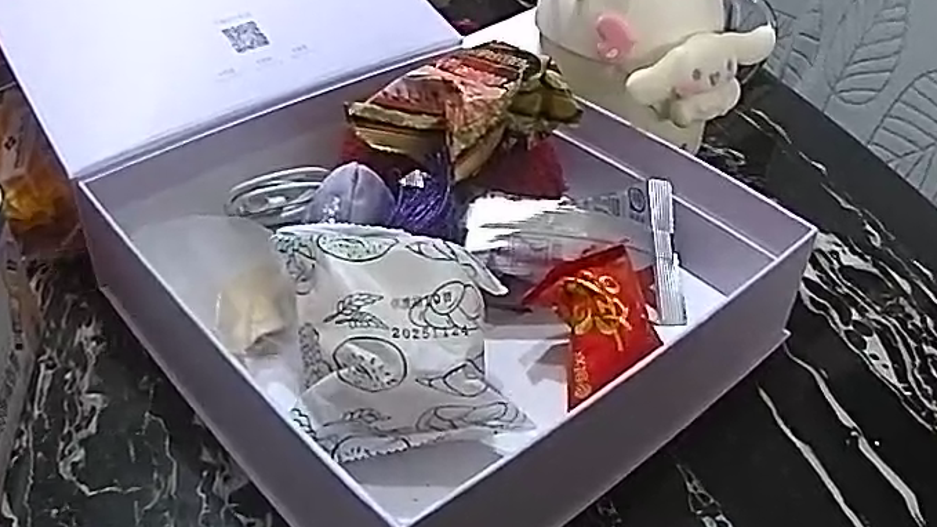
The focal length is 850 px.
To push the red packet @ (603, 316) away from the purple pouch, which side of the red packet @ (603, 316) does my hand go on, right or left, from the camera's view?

left

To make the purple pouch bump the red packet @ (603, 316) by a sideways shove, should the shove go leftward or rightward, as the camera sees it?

rightward

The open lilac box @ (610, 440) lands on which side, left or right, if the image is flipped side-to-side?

left

